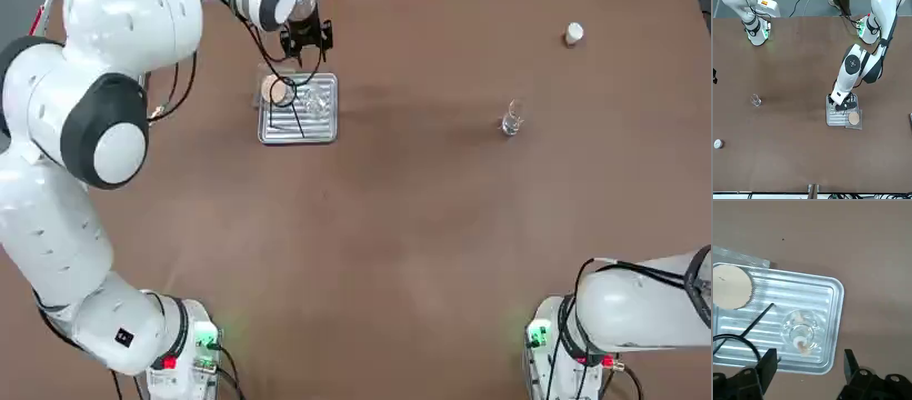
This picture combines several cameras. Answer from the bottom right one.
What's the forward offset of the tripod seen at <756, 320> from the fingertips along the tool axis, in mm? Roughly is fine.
159
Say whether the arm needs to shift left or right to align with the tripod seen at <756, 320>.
left
